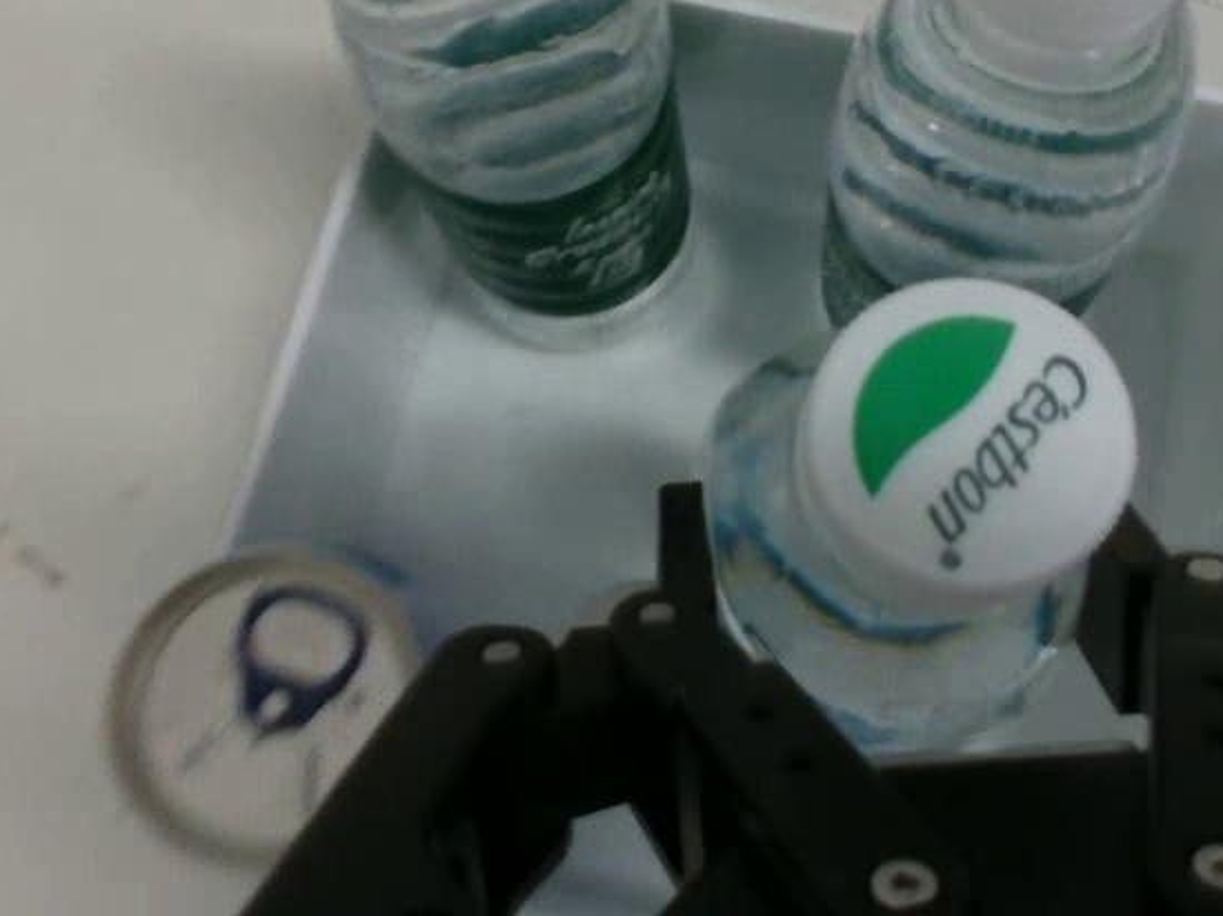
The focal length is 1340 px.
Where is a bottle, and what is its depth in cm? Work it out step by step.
Pixel: (1019, 83)
Opposite edges: (849, 62), (1186, 112)
Apparent size = sqrt((1186 - 849)^2 + (112 - 62)^2) = 341 px
Actual size: about 5.6 cm
Depth = focal length * actual size / apparent size = 1340 * 5.6 / 341 = 22.0 cm
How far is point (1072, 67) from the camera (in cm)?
19.6
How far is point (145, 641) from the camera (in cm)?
20.5
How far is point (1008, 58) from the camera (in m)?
0.197
